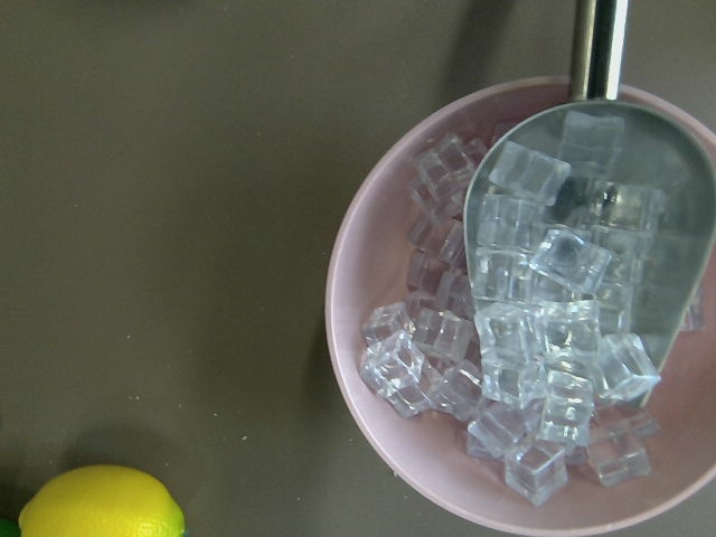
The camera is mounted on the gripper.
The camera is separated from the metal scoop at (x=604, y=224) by 234 mm.
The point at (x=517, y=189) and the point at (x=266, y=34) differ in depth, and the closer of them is the point at (x=517, y=189).
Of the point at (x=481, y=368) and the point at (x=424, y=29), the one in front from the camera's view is the point at (x=481, y=368).
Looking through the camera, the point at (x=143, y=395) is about 337 mm away.
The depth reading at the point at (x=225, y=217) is 328 mm.
